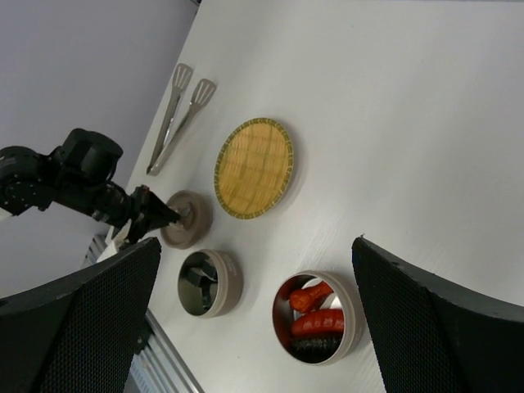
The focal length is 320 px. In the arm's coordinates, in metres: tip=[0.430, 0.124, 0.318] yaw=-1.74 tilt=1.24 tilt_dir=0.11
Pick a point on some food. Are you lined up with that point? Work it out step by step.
Food: pixel (306, 299)
Where the gripper would land if lowered straight down: (414, 269)
Gap right in the picture ≈ -0.131 m
Gap up in the picture ≈ -0.036 m
Picture right, in the arm's axes = (cos(yaw), sin(yaw)) = (cos(-1.74), sin(-1.74)) = (-0.168, -0.986)
Picture up, in the arm's axes = (-sin(yaw), cos(yaw)) = (0.986, -0.168)
Move = gap right × picture right + gap up × picture up = -0.131 × (-0.168, -0.986) + (-0.036) × (0.986, -0.168) = (-0.013, 0.135) m
Target = tip + move = (0.430, 0.124) + (-0.013, 0.135) = (0.417, 0.259) m
Distance to move = √((-0.013)² + 0.135²) = 0.136 m
Lined up (within 0.02 m)? 0.136 ≥ 0.02, so no
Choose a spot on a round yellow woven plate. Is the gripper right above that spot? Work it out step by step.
Round yellow woven plate: pixel (254, 168)
Where the gripper would land if lowered straight down: (414, 269)
Gap right in the picture ≈ -0.243 m
Gap up in the picture ≈ 0.183 m
Picture right, in the arm's axes = (cos(yaw), sin(yaw)) = (cos(-1.74), sin(-1.74)) = (-0.168, -0.986)
Picture up, in the arm's axes = (-sin(yaw), cos(yaw)) = (0.986, -0.168)
Move = gap right × picture right + gap up × picture up = -0.243 × (-0.168, -0.986) + 0.183 × (0.986, -0.168) = (0.221, 0.209) m
Target = tip + move = (0.430, 0.124) + (0.221, 0.209) = (0.651, 0.333) m
Distance to move = √(0.221² + 0.209²) = 0.304 m
Lined up (within 0.02 m)? 0.304 ≥ 0.02, so no
